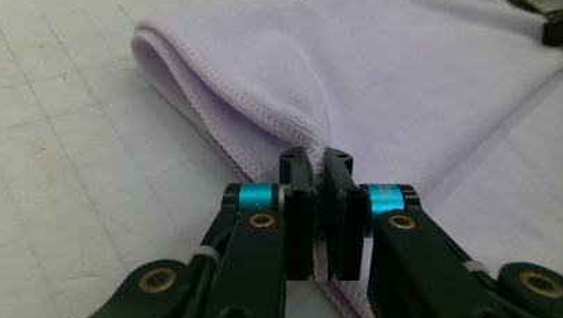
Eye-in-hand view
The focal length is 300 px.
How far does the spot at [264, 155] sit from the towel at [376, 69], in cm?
Close to 12.1 centimeters.
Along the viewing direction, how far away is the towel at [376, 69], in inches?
It's 7.7 inches away.
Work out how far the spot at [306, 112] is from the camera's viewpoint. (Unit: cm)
Approximately 12.2 centimeters.
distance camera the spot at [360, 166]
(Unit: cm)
It's roughly 14.4 centimeters from the lens.
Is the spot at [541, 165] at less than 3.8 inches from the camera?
Nope
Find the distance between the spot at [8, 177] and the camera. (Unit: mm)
That's 104 millimeters.
